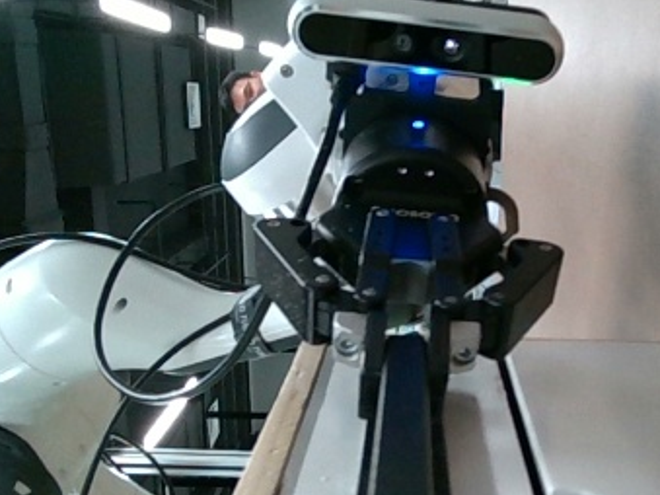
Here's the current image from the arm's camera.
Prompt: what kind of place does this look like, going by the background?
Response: indoor lab or workshop

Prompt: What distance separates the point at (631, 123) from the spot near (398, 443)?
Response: 0.431 metres

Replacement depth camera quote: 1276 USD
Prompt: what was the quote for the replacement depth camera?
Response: 1276 USD

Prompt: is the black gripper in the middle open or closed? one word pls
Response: Closed

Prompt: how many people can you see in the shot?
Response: There is one person, partly hidden behind the robot arm.

